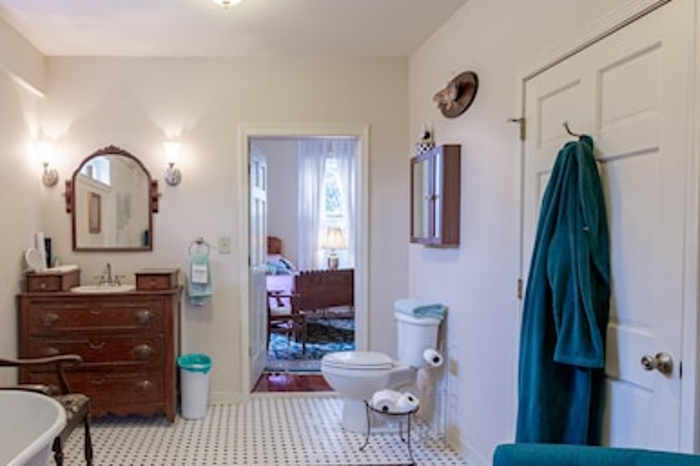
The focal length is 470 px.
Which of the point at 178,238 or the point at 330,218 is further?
the point at 330,218

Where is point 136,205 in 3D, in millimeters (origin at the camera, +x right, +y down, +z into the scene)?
(-1556, -199, 3204)

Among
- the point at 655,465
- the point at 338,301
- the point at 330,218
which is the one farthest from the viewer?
the point at 330,218

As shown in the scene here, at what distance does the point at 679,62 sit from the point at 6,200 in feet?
10.4

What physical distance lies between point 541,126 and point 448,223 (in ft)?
2.70

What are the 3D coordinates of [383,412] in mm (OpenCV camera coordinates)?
(165, 1035, 2780)

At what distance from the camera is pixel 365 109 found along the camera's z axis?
3587mm

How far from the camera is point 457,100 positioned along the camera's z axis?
9.23 feet

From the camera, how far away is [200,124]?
3300 millimetres

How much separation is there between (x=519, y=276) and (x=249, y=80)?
7.38 feet

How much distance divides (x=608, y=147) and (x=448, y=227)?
1129 millimetres

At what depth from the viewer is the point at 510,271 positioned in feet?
7.76

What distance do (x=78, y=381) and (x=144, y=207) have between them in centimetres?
126

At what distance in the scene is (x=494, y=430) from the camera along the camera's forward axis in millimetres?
2503

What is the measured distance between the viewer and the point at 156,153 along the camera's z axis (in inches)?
127

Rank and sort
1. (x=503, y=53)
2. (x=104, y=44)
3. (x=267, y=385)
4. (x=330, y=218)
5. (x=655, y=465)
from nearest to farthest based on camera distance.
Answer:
(x=655, y=465) < (x=503, y=53) < (x=104, y=44) < (x=267, y=385) < (x=330, y=218)

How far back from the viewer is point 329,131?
3.51 m

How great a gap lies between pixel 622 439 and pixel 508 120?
1.37 metres

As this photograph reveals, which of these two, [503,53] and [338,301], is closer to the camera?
[503,53]

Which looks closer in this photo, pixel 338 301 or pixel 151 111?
pixel 151 111

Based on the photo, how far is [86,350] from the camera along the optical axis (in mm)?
2705

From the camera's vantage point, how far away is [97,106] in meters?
3.13

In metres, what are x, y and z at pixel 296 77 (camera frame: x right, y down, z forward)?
(-0.42, -1.14, 3.46)
